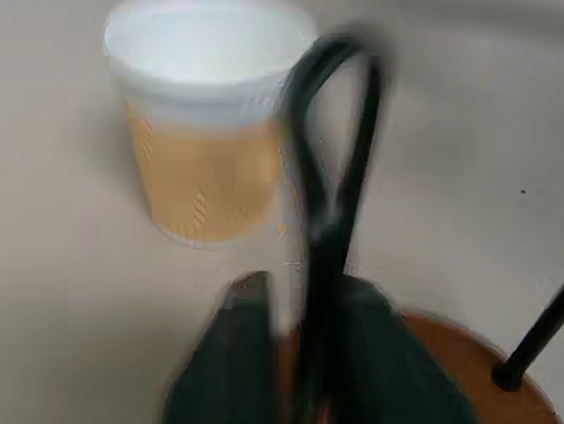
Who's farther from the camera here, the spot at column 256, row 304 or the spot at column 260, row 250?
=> The spot at column 260, row 250.
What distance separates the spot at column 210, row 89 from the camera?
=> 17.2 cm.
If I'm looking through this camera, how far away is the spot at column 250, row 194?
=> 21.4 cm.
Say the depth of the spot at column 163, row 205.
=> 21.5 cm.
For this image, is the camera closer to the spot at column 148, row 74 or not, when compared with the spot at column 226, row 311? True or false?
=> False.
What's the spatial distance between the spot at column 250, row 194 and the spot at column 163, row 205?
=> 3.7 cm.
